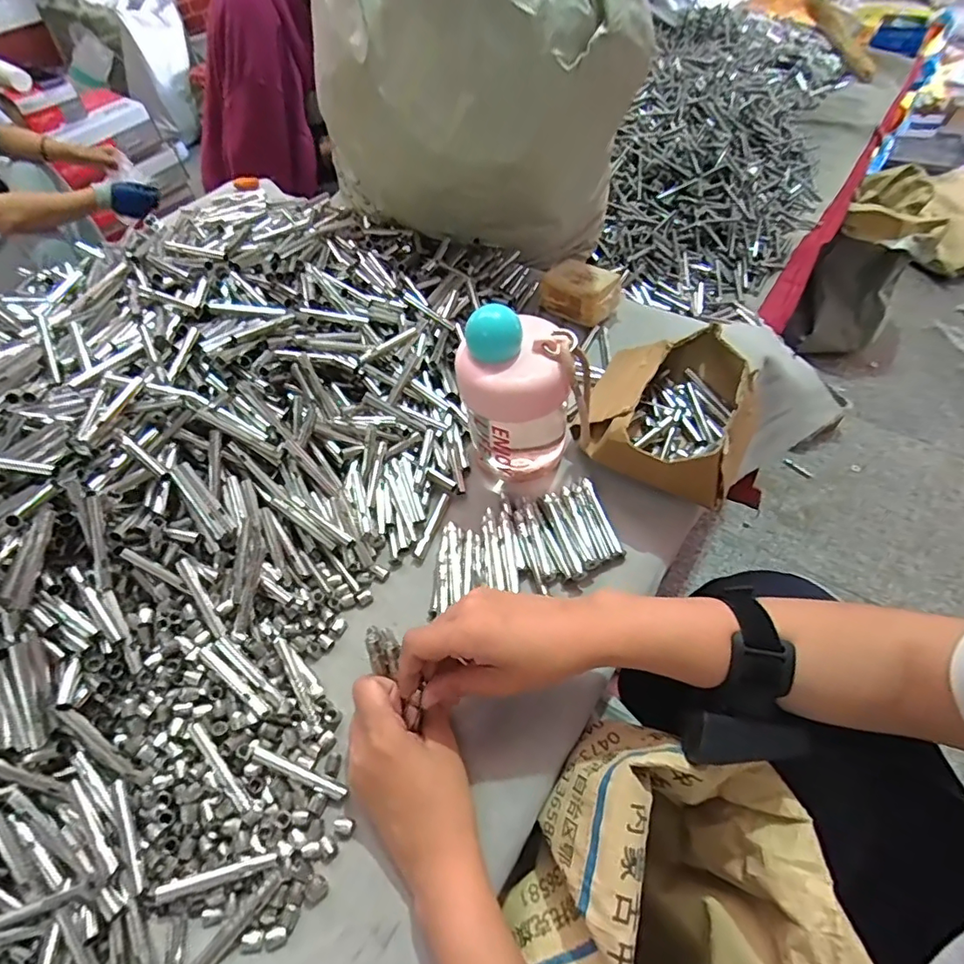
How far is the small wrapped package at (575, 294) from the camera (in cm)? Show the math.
Edge pixels: (540, 280), (617, 305)
Real size ≈ 9.3 cm
Apparent size = sqrt((617 - 540)^2 + (305 - 280)^2) = 81 px
Focal length ≈ 530 px
Distance from the camera = focal length * real size / apparent size = 530 * 9.3 / 81 = 60.9 cm
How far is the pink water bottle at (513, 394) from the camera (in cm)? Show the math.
Edge pixels: (506, 305), (506, 482)
Real size ≈ 14.4 cm
Apparent size = 482 - 305 = 177 px
Distance from the camera = focal length * real size / apparent size = 530 * 14.4 / 177 = 43.1 cm
